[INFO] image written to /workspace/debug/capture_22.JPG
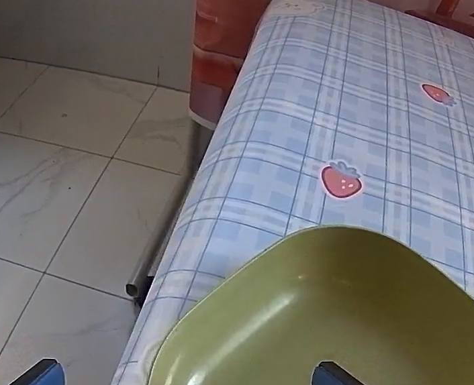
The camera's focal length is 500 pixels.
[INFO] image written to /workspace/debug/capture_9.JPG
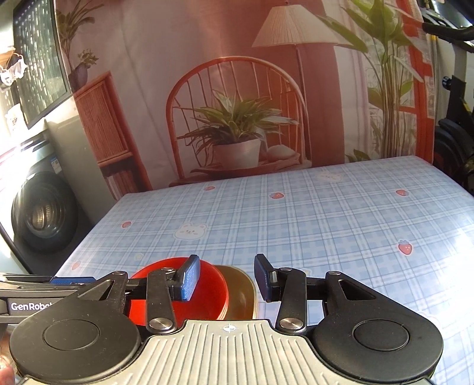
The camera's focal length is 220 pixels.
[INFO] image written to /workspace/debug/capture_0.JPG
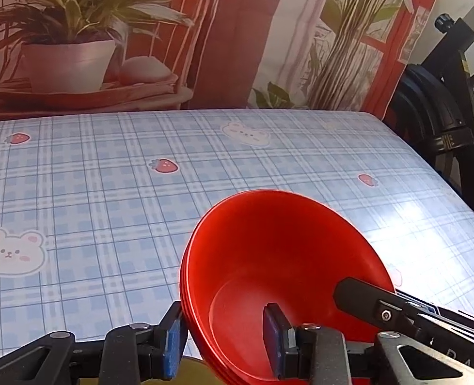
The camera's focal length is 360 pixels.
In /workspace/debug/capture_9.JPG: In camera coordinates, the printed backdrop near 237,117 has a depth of 0.584 m.
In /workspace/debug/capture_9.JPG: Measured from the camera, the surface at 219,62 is 0.499 m away.
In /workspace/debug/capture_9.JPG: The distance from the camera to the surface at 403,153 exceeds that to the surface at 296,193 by 0.106 m.
